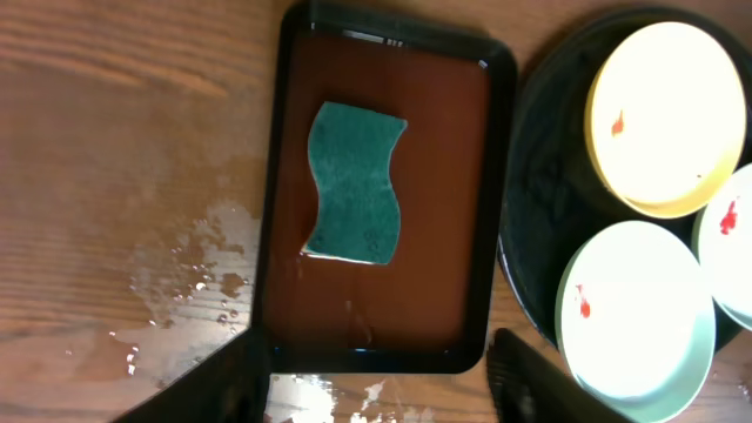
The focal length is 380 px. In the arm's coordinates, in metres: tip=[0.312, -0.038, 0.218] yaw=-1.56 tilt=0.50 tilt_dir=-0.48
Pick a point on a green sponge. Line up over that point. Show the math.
Green sponge: pixel (354, 136)
Where the gripper would land: (312, 251)
Offset right in the picture ≈ 0.031 m
Offset up in the picture ≈ 0.086 m
Picture right, in the arm's axes = (cos(yaw), sin(yaw)) = (cos(-1.56), sin(-1.56)) = (0.011, -1.000)
Picture up, in the arm's axes = (-sin(yaw), cos(yaw)) = (1.000, 0.011)
Move = offset right × picture right + offset up × picture up = 0.031 × (0.011, -1.000) + 0.086 × (1.000, 0.011) = (0.086, -0.030) m
Target = tip + move = (0.312, -0.038) + (0.086, -0.030) = (0.398, -0.068) m
Length of the move = √(0.086² + (-0.030)²) = 0.091 m
Lined up already (within 0.02 m)? 0.091 ≥ 0.02, so no
